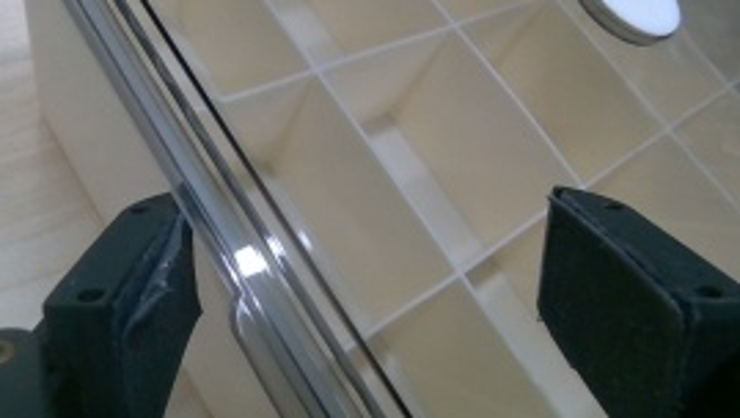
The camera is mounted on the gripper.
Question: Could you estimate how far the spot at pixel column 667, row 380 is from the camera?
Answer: ~0.073 m

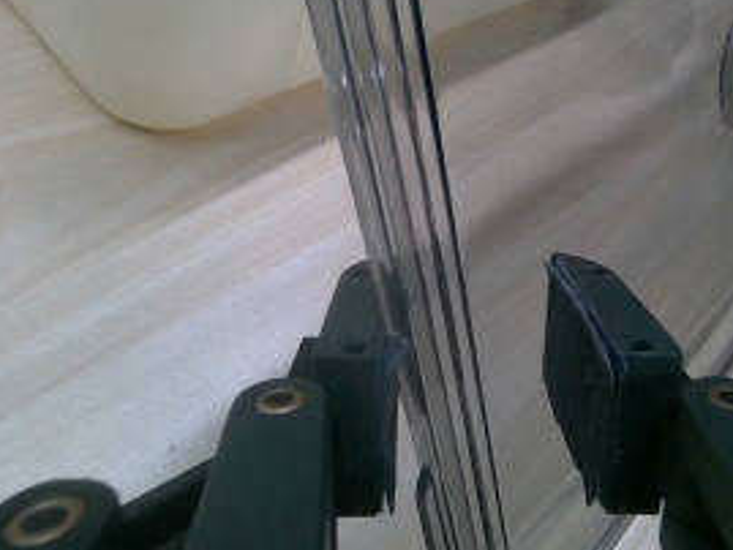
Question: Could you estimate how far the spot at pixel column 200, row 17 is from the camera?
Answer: ~0.161 m

